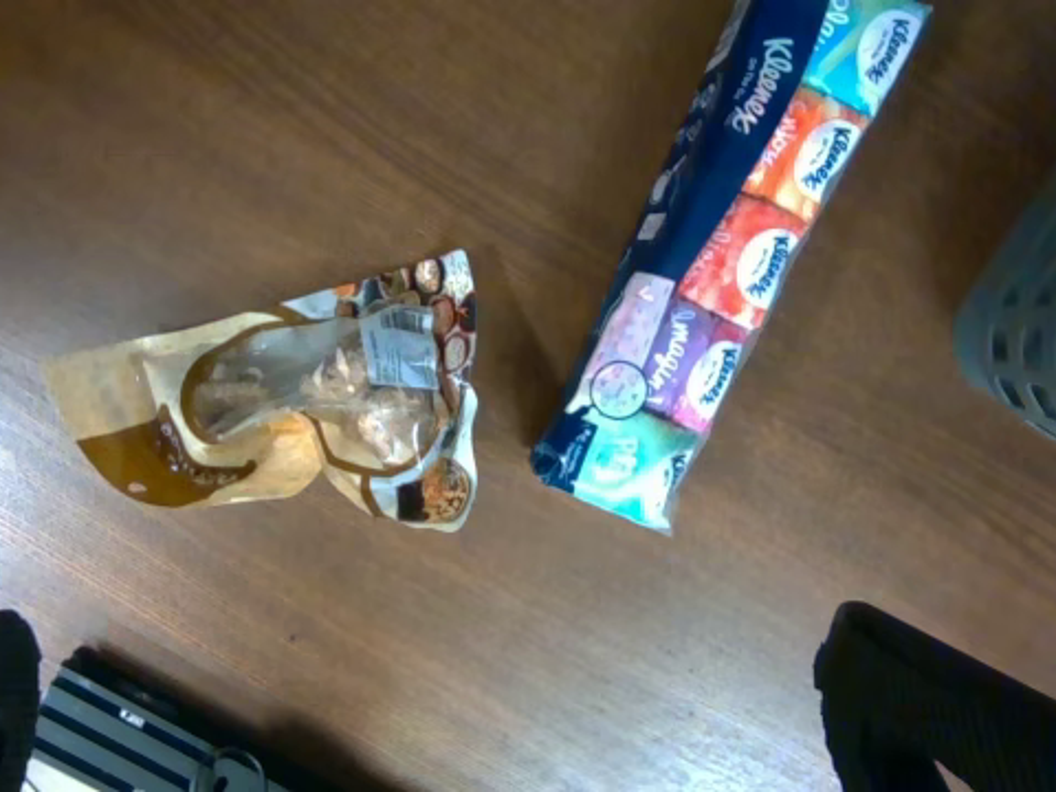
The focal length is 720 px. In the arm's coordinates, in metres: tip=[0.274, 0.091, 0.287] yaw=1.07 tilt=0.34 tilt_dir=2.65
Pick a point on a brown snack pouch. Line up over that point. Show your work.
Brown snack pouch: at (287, 408)
Going straight down, the gripper lands at: (461, 405)
Offset right in the image ≈ -0.085 m
Offset up in the image ≈ -0.002 m
Image right, in the arm's axes = (cos(yaw), sin(yaw)) = (cos(1.07), sin(1.07)) = (0.480, 0.877)
Image up, in the arm's axes = (-sin(yaw), cos(yaw)) = (-0.877, 0.480)
Move = offset right × image right + offset up × image up = -0.085 × (0.480, 0.877) + (-0.002) × (-0.877, 0.480) = (-0.039, -0.076) m
Goal = tip + move = (0.274, 0.091) + (-0.039, -0.076) = (0.235, 0.015) m
Length of the move = √((-0.039)² + (-0.076)²) = 0.085 m
Lined up before the move (within 0.02 m)? 0.085 ≥ 0.02, so no
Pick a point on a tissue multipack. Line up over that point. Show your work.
Tissue multipack: at (724, 245)
Going straight down, the gripper lands at: (461, 405)
Offset right in the image ≈ 0.118 m
Offset up in the image ≈ 0.077 m
Image right, in the arm's axes = (cos(yaw), sin(yaw)) = (cos(1.07), sin(1.07)) = (0.480, 0.877)
Image up, in the arm's axes = (-sin(yaw), cos(yaw)) = (-0.877, 0.480)
Move = offset right × image right + offset up × image up = 0.118 × (0.480, 0.877) + 0.077 × (-0.877, 0.480) = (-0.011, 0.140) m
Goal = tip + move = (0.274, 0.091) + (-0.011, 0.140) = (0.263, 0.231) m
Length of the move = √((-0.011)² + 0.140²) = 0.140 m
Lined up before the move (within 0.02 m)? 0.140 ≥ 0.02, so no
